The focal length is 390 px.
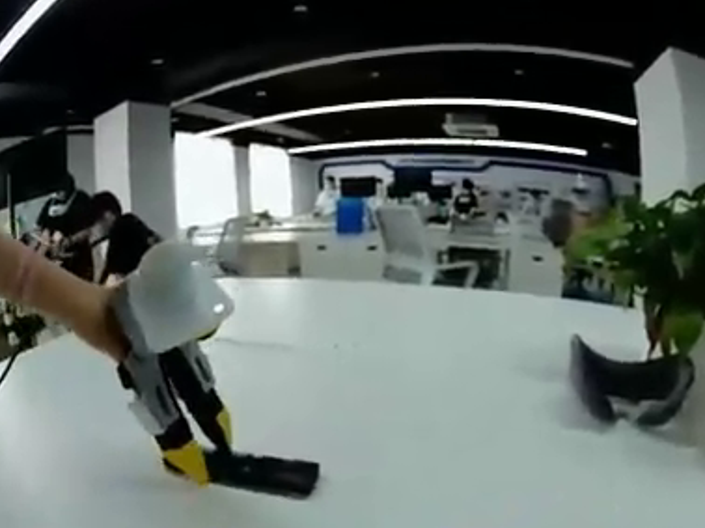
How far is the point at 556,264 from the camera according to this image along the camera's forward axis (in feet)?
7.935

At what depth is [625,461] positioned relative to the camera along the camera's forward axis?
292 millimetres

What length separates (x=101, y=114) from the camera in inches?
142.29

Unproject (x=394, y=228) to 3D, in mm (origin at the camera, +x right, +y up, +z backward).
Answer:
(247, 214, -2330)

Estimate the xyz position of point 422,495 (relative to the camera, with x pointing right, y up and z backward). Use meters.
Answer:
(0.061, -0.187, -0.280)

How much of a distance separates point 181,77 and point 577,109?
4415 mm

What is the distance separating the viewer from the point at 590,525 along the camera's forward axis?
0.723 feet

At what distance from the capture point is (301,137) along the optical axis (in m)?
5.574

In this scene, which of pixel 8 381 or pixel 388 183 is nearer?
pixel 8 381

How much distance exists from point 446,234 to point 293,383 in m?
2.675

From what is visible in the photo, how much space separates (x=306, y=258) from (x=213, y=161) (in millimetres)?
3208

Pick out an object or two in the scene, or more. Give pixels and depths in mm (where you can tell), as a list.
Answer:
- dark headset (631, 381): 394 mm
- potted plant (698, 256)

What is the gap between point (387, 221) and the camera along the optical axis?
237.3 cm

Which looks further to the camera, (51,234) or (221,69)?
(221,69)

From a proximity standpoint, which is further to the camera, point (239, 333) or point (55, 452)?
point (239, 333)

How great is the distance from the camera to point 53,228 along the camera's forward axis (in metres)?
2.030

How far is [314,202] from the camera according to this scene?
578.7 cm

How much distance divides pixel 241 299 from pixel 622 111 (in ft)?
16.308
